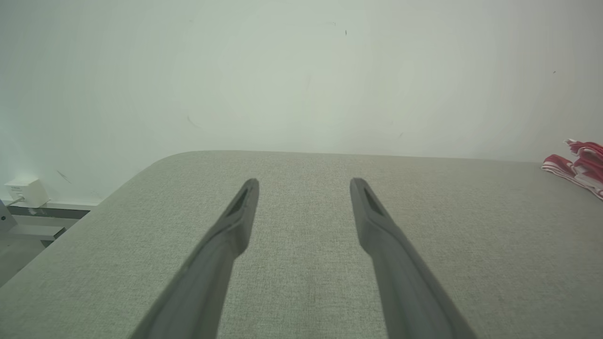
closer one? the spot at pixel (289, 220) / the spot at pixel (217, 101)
the spot at pixel (289, 220)

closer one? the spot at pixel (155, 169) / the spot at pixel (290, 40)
the spot at pixel (155, 169)

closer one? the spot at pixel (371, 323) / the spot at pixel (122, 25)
the spot at pixel (371, 323)

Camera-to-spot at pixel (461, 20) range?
around 512 mm

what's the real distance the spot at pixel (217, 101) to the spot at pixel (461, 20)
around 617 mm

